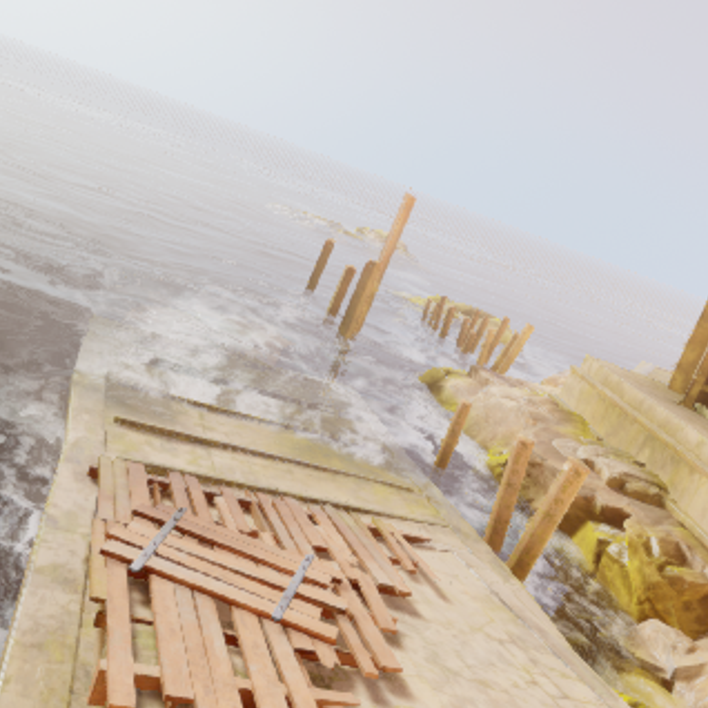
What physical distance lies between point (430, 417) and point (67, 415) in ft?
37.2

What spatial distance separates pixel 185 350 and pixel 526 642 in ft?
34.2

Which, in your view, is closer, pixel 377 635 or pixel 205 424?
pixel 377 635

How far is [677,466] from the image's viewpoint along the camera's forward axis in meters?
14.9

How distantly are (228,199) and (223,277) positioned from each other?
29.4m

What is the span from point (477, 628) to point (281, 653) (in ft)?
11.4

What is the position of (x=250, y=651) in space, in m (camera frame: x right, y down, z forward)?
(-0.95, 2.58, 6.63)

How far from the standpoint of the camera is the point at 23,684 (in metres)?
6.08

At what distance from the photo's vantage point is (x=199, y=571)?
7.64m

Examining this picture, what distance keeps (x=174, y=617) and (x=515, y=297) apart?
64410 millimetres

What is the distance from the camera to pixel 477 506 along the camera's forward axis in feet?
53.8

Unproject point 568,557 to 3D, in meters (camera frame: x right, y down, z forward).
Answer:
(4.02, 3.77, 14.50)

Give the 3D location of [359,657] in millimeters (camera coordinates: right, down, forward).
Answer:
(14, 2865, 7303)

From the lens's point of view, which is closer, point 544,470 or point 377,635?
point 377,635

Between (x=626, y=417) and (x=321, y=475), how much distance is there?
7829 millimetres

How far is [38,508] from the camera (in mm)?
9854

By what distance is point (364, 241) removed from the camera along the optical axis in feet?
186

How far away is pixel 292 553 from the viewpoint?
29.4 ft

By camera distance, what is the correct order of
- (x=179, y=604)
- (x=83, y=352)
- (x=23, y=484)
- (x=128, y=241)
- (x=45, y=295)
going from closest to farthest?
(x=179, y=604) → (x=23, y=484) → (x=83, y=352) → (x=45, y=295) → (x=128, y=241)

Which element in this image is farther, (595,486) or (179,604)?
(595,486)

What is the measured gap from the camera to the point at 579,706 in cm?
840

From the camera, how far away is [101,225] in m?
29.8

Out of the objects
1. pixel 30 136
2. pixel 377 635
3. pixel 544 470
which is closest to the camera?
pixel 377 635
